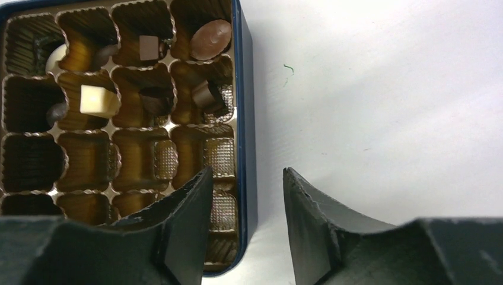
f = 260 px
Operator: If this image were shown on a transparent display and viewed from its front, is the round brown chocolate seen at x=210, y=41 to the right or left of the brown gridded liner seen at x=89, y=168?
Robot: right
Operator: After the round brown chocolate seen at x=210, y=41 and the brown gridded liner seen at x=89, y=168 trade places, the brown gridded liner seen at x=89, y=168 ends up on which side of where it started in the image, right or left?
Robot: right
